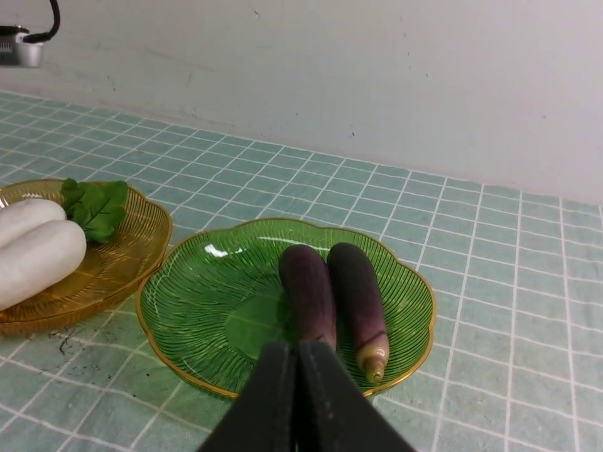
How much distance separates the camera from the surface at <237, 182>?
Roughly 30.0 inches.

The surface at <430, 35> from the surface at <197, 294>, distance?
I'd say 18.1 inches.

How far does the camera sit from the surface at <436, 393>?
Approximately 17.9 inches.

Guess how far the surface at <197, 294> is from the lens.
Its depth is about 21.0 inches.

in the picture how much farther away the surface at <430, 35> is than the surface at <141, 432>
The surface at <430, 35> sits 13.7 inches further back.

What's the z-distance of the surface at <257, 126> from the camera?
Looks like 35.3 inches.

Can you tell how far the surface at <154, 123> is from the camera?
It's 36.5 inches away.

